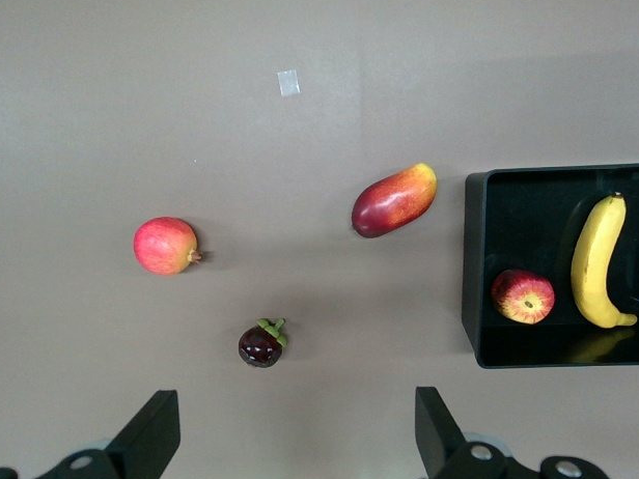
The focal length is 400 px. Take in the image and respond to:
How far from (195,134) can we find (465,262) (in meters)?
0.40

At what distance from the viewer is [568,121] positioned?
510 millimetres

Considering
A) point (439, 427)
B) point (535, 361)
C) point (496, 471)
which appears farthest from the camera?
point (535, 361)

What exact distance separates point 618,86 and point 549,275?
0.835 ft

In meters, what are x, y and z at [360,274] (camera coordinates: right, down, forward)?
(0.058, 0.049, 0.568)

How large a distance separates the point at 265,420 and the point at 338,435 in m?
0.12

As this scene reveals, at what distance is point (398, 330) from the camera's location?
58.3 cm

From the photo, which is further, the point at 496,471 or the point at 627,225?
the point at 627,225

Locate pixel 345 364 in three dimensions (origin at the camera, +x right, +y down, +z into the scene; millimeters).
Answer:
(40, 188, 599)

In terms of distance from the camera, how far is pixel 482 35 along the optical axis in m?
0.49

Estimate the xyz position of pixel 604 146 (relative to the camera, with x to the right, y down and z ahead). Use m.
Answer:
(0.370, -0.121, 0.515)

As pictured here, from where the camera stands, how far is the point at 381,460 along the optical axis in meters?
0.63

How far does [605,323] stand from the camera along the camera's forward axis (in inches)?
20.66

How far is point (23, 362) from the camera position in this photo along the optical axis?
2.063 ft

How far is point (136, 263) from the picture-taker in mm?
583

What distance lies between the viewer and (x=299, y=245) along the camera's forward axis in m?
0.56

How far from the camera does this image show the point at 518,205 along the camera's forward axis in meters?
0.54

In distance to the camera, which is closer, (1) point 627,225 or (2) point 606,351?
(2) point 606,351

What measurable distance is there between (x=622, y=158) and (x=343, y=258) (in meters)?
0.39

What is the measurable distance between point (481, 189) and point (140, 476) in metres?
0.43

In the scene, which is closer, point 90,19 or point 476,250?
point 476,250

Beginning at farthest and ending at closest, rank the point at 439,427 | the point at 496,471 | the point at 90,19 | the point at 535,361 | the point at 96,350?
the point at 96,350, the point at 90,19, the point at 535,361, the point at 439,427, the point at 496,471

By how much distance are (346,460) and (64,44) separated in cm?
72.2
